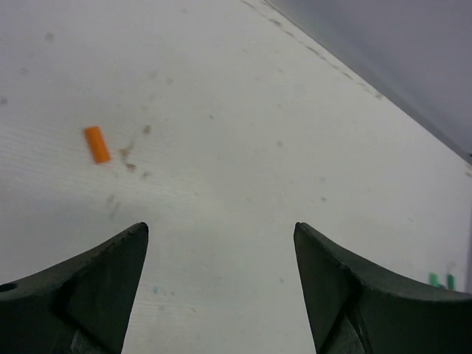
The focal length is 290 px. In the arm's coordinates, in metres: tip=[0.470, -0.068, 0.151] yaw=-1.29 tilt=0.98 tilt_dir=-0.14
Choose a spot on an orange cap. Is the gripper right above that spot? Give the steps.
Orange cap: pixel (94, 136)
Going straight down, the gripper lands at: (151, 207)
Error right in the picture ~ -0.050 m
Error up in the picture ~ 0.061 m
Picture right, in the arm's axes = (cos(yaw), sin(yaw)) = (cos(-1.29), sin(-1.29)) = (0.277, -0.961)
Picture up, in the arm's axes = (-sin(yaw), cos(yaw)) = (0.961, 0.277)
Move = error right * picture right + error up * picture up = -0.050 * (0.277, -0.961) + 0.061 * (0.961, 0.277) = (0.045, 0.065) m
Goal = tip + move = (0.470, -0.068) + (0.045, 0.065) = (0.515, -0.003) m
Distance to move = sqrt(0.045**2 + 0.065**2) = 0.079 m
Lined up (within 0.02 m)? 0.079 >= 0.02, so no
